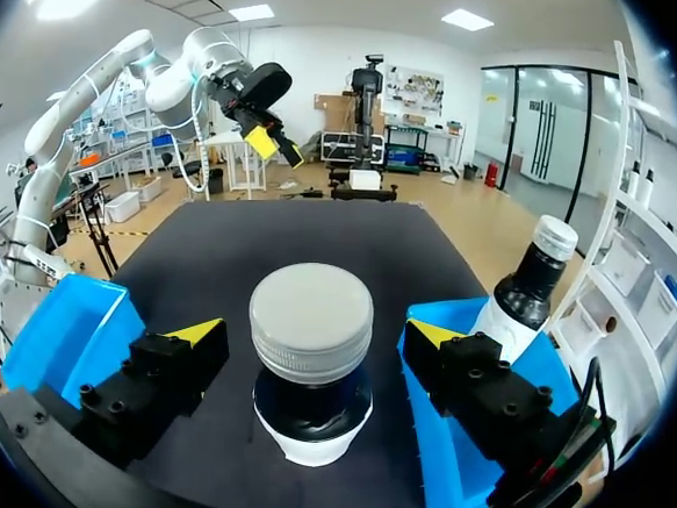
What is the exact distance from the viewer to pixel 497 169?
3446mm

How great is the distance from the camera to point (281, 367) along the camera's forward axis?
6.8cm

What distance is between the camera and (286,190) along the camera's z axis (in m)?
2.791

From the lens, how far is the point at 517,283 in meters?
0.161

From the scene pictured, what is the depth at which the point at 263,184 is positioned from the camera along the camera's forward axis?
2.796 metres

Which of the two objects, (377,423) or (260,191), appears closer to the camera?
(377,423)

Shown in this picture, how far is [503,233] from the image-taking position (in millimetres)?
2254

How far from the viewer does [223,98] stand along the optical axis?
296 mm

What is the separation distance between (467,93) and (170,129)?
5.018 metres

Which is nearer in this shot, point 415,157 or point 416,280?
point 416,280

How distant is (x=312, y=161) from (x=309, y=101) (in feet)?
3.477

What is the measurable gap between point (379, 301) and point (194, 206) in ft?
1.771

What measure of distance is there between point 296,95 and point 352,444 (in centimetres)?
435.6

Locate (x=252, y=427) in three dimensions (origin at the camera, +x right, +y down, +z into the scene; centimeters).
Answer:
(-8.0, 17.1, 18.6)

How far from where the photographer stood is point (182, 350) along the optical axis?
65mm

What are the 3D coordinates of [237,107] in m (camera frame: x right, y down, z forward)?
(-0.134, -0.194, 0.265)

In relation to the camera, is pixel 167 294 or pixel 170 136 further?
pixel 170 136

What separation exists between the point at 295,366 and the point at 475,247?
7.590ft

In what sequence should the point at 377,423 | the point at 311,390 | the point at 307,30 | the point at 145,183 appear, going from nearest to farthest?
the point at 311,390 < the point at 377,423 < the point at 145,183 < the point at 307,30

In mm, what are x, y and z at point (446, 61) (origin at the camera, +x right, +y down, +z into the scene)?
(2045, -3456, 3120)

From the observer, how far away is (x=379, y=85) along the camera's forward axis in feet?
6.392

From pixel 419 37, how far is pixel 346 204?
14.837ft

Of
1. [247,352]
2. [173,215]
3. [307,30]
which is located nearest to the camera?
[247,352]
